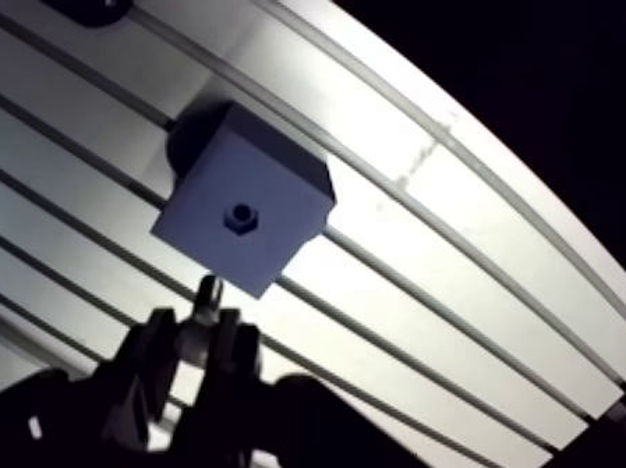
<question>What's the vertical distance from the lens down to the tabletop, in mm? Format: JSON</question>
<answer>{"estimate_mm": 336}</answer>
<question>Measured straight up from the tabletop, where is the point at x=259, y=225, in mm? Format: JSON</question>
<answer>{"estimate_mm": 71}</answer>
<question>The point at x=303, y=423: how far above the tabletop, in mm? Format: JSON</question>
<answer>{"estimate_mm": 247}</answer>
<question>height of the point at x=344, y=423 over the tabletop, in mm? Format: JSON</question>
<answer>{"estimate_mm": 252}</answer>
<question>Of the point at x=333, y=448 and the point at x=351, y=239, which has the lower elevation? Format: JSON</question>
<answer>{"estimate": "point at x=351, y=239"}</answer>
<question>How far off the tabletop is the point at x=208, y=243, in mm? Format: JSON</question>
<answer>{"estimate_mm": 71}</answer>
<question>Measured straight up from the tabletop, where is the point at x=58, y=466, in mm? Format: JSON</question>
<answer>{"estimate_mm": 275}</answer>
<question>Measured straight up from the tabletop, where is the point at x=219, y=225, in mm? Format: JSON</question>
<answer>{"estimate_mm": 71}</answer>
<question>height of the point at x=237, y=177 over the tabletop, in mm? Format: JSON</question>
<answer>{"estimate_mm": 71}</answer>
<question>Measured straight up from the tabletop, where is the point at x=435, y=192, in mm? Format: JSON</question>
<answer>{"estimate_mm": 0}</answer>
